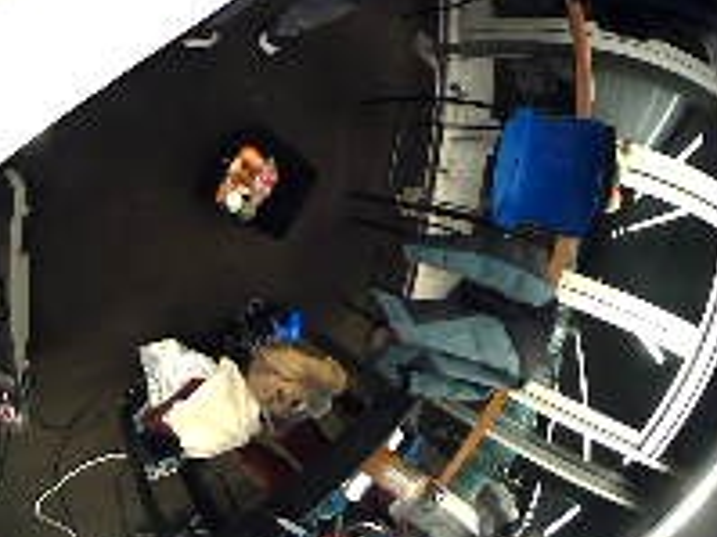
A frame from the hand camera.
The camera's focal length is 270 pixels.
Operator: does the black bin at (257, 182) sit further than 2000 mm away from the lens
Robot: no
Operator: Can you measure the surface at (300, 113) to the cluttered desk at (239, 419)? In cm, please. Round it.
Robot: roughly 132 cm
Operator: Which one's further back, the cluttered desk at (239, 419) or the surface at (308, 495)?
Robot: the cluttered desk at (239, 419)
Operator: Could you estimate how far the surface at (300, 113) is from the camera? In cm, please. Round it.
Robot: roughly 108 cm
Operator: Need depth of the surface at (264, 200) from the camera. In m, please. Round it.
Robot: roughly 1.02 m
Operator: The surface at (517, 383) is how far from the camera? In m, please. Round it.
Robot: roughly 0.98 m
